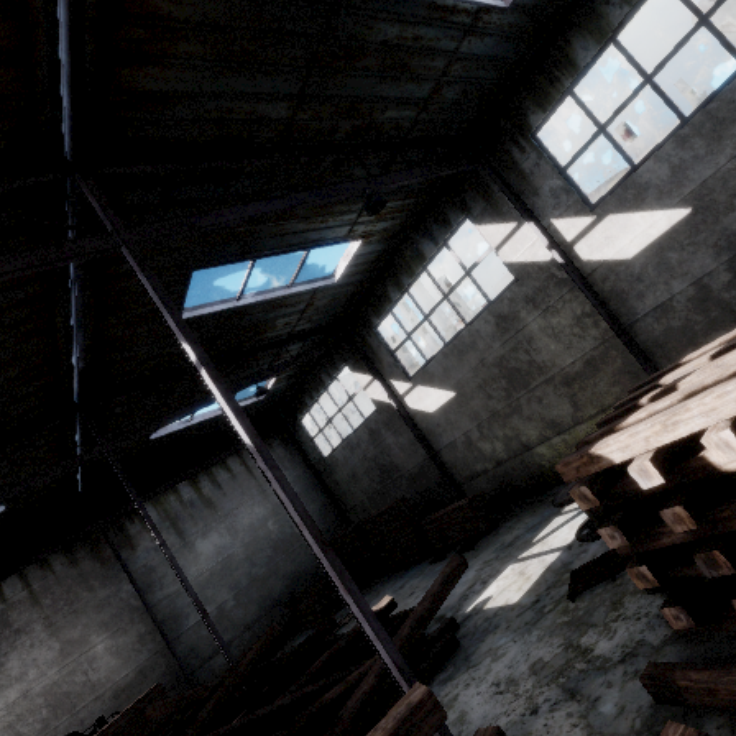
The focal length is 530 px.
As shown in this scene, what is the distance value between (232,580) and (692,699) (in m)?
19.0

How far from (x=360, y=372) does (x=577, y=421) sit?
808cm

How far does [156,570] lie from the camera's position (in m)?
19.9

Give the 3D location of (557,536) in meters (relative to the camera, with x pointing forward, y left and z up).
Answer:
(10.23, -3.77, -3.32)

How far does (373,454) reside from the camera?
65.3 feet

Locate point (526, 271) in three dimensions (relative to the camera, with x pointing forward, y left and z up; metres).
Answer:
(11.91, -3.71, 2.25)

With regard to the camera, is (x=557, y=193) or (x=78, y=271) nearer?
(x=78, y=271)

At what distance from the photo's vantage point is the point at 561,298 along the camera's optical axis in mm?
11504

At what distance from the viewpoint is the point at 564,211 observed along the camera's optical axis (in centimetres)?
1064

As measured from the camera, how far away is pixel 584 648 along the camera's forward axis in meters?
6.13

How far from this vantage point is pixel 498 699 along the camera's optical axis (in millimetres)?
6438

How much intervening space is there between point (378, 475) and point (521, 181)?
12596 millimetres

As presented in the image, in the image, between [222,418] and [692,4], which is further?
[222,418]

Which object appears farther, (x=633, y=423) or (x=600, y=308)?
(x=600, y=308)

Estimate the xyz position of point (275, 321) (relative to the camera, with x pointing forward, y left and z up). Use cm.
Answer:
(1523, 260, 136)

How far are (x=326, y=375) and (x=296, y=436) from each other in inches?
199

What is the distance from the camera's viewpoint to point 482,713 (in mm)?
6402

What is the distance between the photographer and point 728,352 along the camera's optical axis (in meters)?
5.12

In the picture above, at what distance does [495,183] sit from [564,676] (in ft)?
30.7

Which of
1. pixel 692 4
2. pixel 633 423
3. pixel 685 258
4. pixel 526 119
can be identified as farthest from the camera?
pixel 526 119

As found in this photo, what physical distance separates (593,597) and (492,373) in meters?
7.52

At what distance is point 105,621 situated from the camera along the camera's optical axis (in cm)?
1869

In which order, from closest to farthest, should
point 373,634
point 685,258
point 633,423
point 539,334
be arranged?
point 633,423, point 373,634, point 685,258, point 539,334
